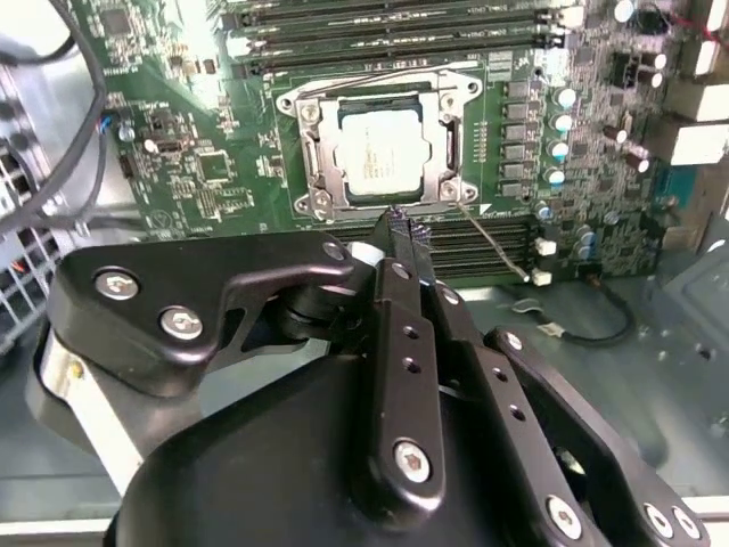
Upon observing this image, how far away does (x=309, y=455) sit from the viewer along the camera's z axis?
0.211 ft

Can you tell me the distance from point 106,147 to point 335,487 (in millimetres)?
261

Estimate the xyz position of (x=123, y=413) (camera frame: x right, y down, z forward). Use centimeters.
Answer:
(-3.5, 2.1, 6.6)

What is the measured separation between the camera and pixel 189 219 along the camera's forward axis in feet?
0.865

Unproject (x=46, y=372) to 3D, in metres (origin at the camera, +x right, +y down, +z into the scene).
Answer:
(-0.054, 0.017, 0.076)

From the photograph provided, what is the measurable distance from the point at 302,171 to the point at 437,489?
0.209 meters

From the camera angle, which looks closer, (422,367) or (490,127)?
(422,367)

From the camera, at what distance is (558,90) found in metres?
0.222

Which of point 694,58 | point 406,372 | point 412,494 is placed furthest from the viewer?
point 694,58

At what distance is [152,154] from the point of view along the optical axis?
0.244m

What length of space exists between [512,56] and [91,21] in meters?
0.201

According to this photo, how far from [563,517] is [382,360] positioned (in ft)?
0.117

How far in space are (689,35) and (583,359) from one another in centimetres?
15.9

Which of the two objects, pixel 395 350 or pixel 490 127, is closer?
pixel 395 350

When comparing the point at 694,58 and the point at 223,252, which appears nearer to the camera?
the point at 223,252

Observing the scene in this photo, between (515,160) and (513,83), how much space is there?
3.9 cm

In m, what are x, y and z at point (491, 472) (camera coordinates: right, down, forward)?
(0.021, 0.033, 0.074)

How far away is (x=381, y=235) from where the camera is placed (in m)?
0.154

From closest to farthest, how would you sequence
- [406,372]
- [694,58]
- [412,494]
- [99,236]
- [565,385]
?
[412,494] → [406,372] → [565,385] → [694,58] → [99,236]

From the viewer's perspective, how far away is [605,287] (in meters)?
0.253

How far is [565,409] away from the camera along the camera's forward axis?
0.098 metres

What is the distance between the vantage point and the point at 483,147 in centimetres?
23.8

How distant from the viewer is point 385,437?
6.4cm
